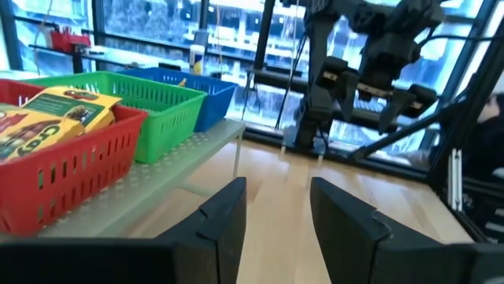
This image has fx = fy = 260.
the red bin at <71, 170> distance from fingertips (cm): 13
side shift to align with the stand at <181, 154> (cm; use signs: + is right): -9
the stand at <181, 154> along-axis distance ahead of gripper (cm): 17
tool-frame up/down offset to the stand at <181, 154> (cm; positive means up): -5
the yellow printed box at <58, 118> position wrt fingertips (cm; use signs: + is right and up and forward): -15, 1, 8
